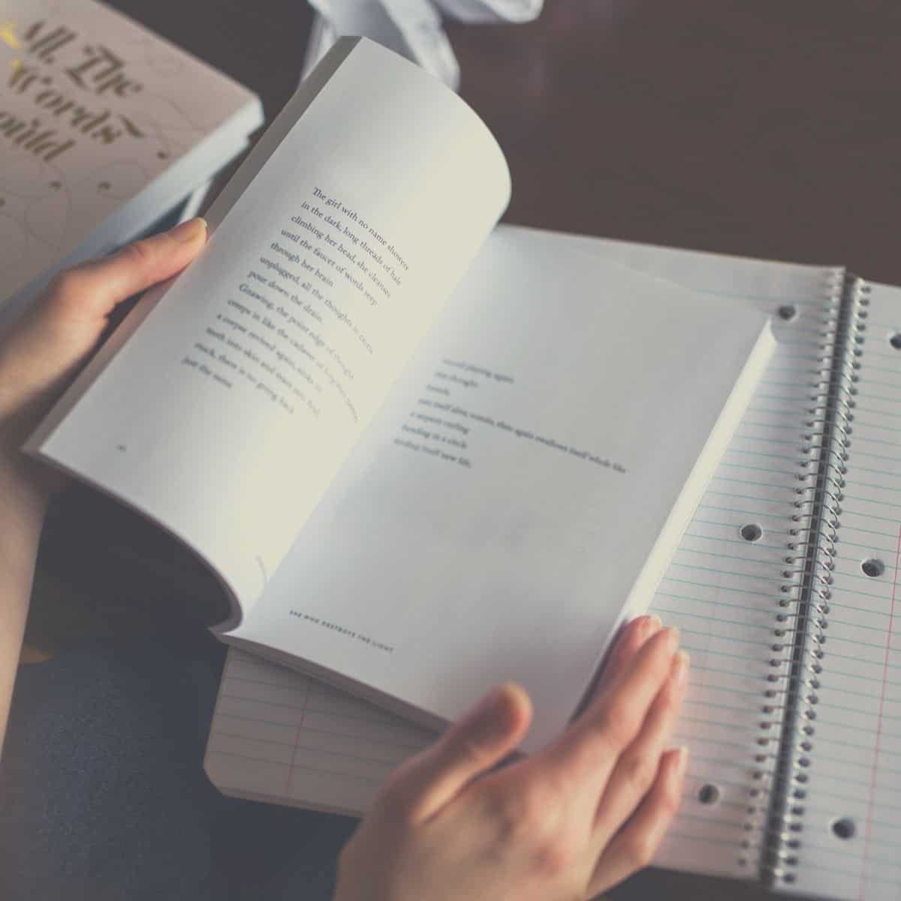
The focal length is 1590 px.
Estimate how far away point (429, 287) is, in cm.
62.1
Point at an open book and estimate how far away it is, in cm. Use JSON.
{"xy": [413, 406], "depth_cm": 63.0}
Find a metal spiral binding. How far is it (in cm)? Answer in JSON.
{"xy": [809, 584], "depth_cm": 60.4}
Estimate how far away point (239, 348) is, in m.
0.575
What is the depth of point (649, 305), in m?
0.646
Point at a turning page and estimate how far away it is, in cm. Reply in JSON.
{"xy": [290, 314], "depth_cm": 58.4}
